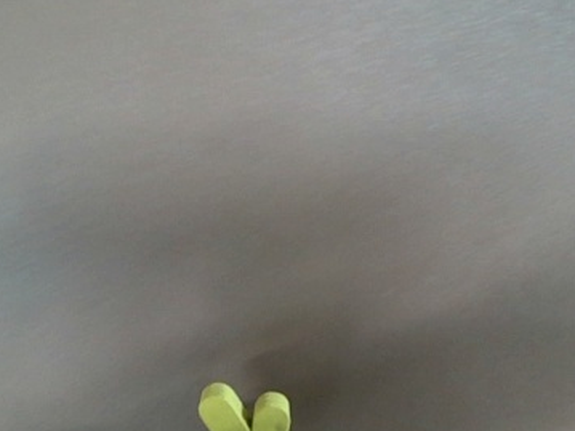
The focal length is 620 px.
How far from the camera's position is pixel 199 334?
0.525 feet

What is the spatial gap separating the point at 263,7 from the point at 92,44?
0.137 ft

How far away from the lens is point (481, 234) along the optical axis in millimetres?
153

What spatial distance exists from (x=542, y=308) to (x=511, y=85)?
55 mm

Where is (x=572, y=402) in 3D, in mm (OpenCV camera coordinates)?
(74, 49, 159)

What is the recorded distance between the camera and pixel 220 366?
0.529ft

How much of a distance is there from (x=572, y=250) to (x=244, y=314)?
3.26 inches

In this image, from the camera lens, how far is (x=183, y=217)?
0.155 metres

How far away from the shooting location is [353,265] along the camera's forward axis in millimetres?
155

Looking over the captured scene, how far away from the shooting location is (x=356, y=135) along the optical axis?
15.0 centimetres

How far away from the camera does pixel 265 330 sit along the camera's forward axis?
0.159 meters

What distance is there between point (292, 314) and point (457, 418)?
0.170ft

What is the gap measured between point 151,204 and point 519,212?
0.090m

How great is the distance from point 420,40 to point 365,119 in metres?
0.021

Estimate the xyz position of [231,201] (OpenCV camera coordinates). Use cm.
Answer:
(-1.4, -0.3, 15.4)

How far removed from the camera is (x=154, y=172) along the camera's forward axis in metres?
0.153

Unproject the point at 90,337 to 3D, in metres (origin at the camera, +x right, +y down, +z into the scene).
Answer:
(-0.052, 0.032, 0.161)

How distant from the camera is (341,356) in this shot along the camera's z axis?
6.28 inches
